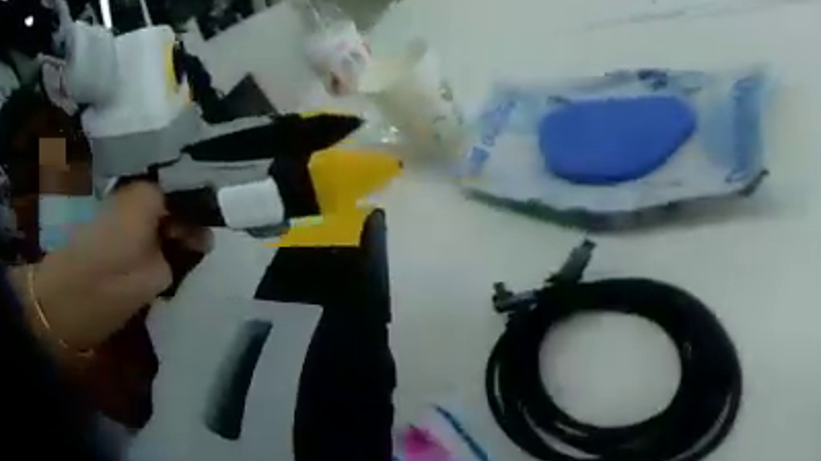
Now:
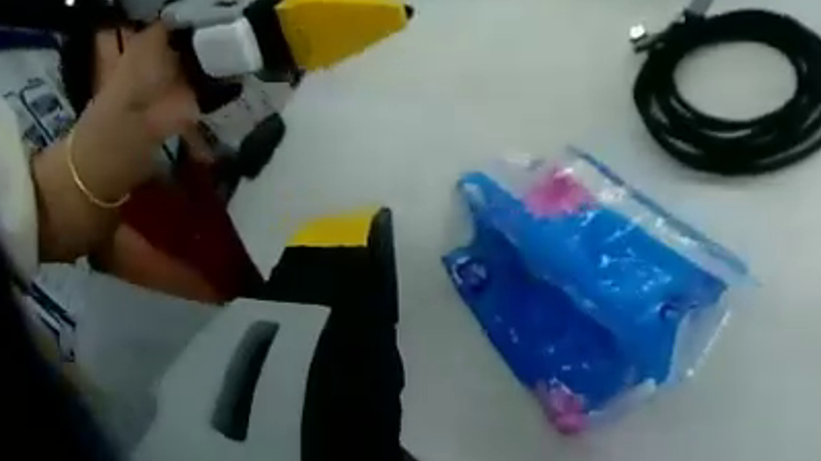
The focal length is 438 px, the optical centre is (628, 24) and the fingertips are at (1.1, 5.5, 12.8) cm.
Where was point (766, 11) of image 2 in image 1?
[655, 281]
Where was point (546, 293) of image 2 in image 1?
out of view
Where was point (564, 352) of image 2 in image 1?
out of view
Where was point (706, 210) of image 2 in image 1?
out of view
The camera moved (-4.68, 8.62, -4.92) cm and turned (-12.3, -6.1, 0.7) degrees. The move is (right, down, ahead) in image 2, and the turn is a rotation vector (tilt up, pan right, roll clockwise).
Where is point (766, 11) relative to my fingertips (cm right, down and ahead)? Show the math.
Match in image 1: (655, 281)
Lens distortion: too large to triangulate
Depth by eye ~ 24.1 cm
Right of the camera ~ 7.9 cm
Down from the camera ~ -0.7 cm
Offset = (right, down, depth) - fingertips = (7.9, -0.7, 24.1) - (1.1, 5.5, 12.8) = (6.8, -6.2, 11.3) cm
Is that point where the fingertips would close? no
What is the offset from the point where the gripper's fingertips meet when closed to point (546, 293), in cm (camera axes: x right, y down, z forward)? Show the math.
Match in image 1: out of view, so can't triangulate
Depth by eye ~ 16.2 cm
Right of the camera ~ -3.6 cm
Down from the camera ~ 11.7 cm
Offset = (right, down, depth) - fingertips = (-3.6, 11.7, 16.2) - (1.1, 5.5, 12.8) = (-4.7, 6.2, 3.4) cm
Is that point where the fingertips would close? no
